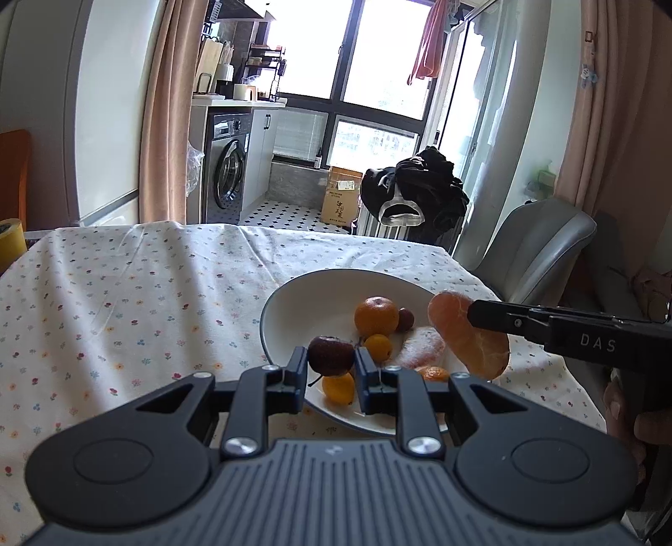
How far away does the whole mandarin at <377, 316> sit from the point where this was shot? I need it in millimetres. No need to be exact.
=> I'd estimate 287 mm.
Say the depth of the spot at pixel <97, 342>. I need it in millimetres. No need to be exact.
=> That's 214 mm.
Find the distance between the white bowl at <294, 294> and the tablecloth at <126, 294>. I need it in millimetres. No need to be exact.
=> I get 185 mm.
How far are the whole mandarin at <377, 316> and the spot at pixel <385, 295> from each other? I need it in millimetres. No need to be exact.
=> Close to 58 mm.
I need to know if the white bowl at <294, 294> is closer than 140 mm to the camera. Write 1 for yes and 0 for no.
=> 0
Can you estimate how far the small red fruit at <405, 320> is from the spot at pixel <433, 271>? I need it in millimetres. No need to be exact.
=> They're about 190 mm apart.
